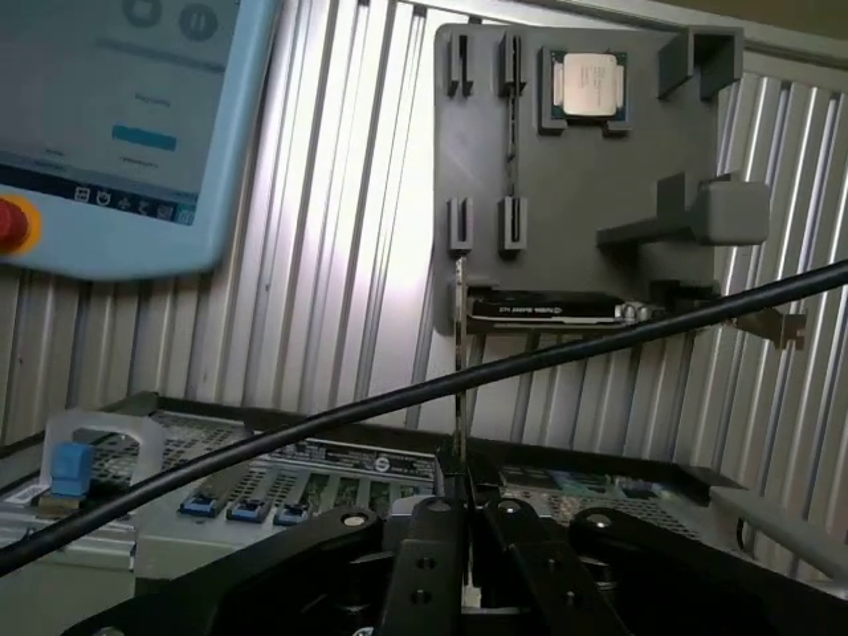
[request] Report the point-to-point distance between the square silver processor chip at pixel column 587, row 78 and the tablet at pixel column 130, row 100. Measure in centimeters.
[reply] 29.8
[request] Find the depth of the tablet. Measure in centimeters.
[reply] 32.1
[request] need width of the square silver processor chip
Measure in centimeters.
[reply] 4.9
